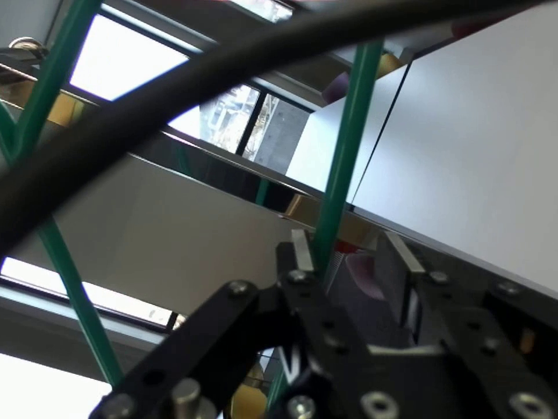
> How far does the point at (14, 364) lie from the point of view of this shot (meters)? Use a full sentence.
Measured from the camera, the point at (14, 364) is 3.50 meters away.
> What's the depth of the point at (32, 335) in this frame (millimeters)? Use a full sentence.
From the viewpoint of this photo, the point at (32, 335) is 3235 millimeters away.
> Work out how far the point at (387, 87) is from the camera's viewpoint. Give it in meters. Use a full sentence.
In this image, the depth of the point at (387, 87) is roughly 1.92 meters.
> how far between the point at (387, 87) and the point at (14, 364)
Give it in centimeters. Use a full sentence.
Measured in 3D, the distance from the point at (387, 87) to the point at (14, 364) is 384 centimeters.
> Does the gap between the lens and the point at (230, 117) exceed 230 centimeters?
yes
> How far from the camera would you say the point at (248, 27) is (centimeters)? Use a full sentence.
The z-distance from the camera to the point at (248, 27) is 320 centimeters.
